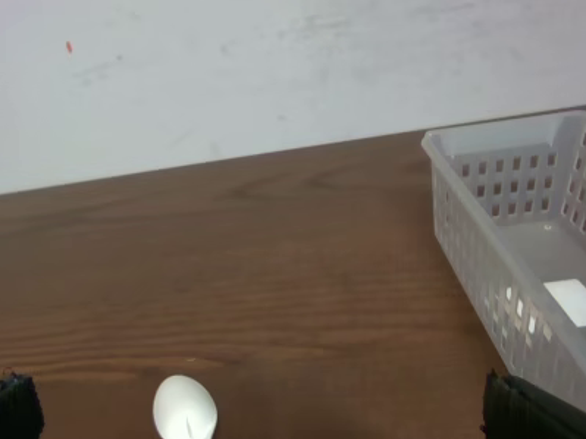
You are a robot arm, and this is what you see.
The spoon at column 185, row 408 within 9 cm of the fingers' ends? Nope
